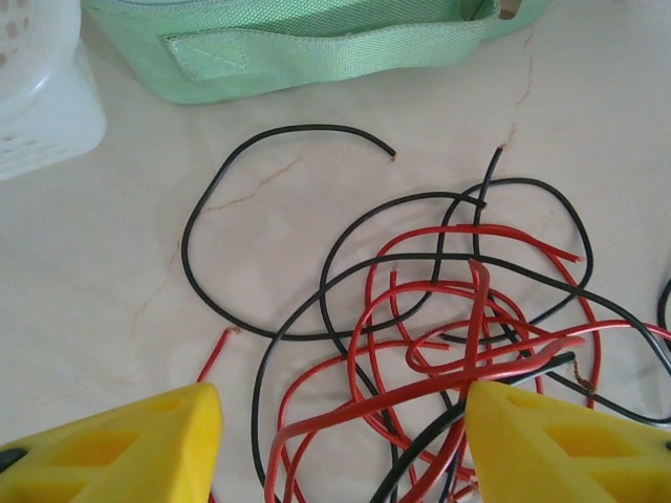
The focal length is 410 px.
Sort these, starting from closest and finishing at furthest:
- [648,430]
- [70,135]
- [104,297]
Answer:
[648,430] < [70,135] < [104,297]

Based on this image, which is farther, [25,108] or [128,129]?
[128,129]

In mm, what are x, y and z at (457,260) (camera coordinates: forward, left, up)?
(221, -65, -5)

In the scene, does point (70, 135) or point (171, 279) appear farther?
point (171, 279)

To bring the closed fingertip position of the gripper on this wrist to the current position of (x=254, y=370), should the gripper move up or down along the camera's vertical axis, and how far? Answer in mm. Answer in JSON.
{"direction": "down", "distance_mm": 27}

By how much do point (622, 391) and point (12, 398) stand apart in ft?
1.037

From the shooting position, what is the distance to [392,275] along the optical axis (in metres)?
0.216

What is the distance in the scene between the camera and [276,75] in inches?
7.85

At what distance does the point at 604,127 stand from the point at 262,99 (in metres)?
0.197

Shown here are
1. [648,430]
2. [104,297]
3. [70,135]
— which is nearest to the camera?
[648,430]

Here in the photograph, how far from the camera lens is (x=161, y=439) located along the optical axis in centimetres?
6.7

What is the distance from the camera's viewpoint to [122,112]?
0.225 m

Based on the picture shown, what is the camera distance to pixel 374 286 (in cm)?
22.0

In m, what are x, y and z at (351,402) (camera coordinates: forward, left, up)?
(0.210, -0.008, -0.078)

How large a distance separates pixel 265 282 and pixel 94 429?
0.482 feet

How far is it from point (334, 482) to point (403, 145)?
0.595ft

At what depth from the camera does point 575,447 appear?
7.1cm

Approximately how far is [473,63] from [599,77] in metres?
0.075

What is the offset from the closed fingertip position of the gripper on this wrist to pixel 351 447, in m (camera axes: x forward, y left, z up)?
(0.115, -0.006, -0.066)

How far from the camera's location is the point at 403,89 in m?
0.234

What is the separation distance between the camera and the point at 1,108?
4.63 inches

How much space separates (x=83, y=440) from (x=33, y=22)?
12.2cm

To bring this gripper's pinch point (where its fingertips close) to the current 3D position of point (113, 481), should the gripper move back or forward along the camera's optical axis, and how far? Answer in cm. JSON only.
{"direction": "back", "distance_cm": 3.7}

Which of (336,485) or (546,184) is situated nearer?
(336,485)

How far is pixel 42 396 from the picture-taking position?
0.206m

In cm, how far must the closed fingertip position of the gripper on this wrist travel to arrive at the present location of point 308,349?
12.3

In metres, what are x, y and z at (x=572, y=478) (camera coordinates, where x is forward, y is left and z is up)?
(0.056, -0.032, -0.031)
